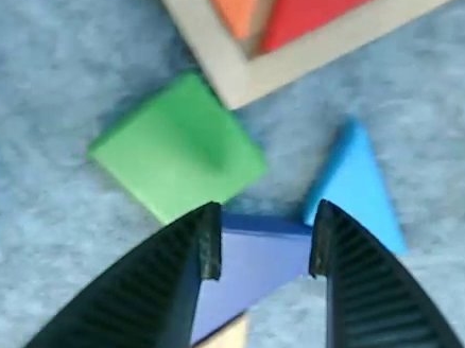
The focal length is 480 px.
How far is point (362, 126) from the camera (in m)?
0.137
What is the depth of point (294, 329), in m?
0.165
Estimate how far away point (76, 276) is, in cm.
15.0
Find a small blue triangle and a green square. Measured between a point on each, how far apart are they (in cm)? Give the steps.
Small blue triangle: at (350, 181), depth ≈ 13.9 cm
Green square: at (181, 154), depth ≈ 12.7 cm
Offset across the image ≈ 4.8 cm
Depth offset = 13.9 - 12.7 = 1.2 cm
Straight-line distance = √(offset across the image² + depth offset²) = √(4.8² + 1.2²) = 4.9 cm
